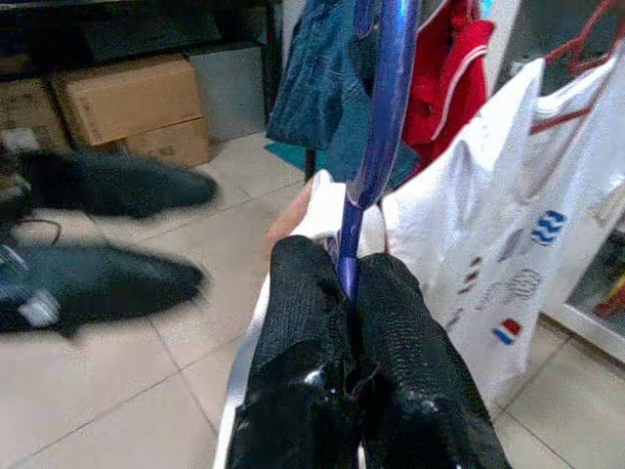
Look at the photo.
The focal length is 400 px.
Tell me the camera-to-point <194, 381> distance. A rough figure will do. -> 0.94 m
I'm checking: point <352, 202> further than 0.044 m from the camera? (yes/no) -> yes
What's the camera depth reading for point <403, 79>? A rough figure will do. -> 0.06 m
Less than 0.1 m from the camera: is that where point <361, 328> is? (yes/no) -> yes
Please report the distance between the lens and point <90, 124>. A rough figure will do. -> 1.37 m
